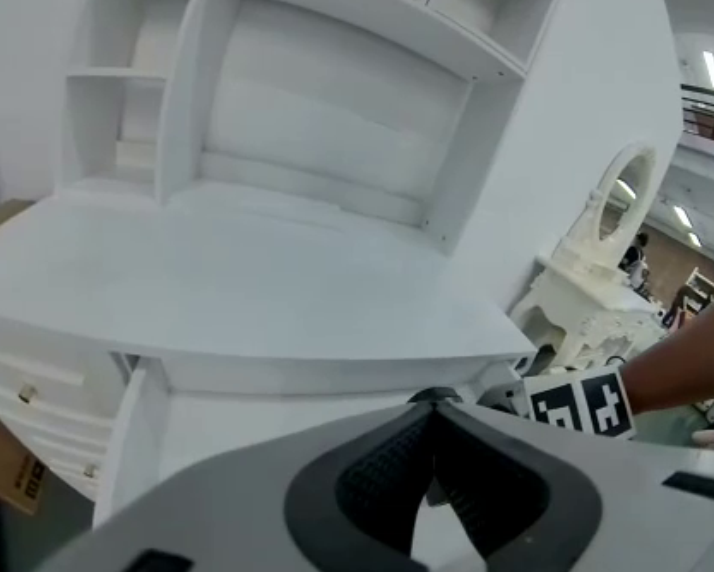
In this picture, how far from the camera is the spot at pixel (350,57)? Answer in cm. Close to 55.3 cm.
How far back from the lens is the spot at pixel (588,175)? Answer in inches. About 32.8 in from the camera.
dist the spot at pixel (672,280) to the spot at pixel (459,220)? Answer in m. Estimated: 6.825 m.
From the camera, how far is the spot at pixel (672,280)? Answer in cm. About 298.2 cm.
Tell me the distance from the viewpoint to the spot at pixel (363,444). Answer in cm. It's roughly 7.3 cm from the lens.
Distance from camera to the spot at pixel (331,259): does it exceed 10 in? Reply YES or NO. YES
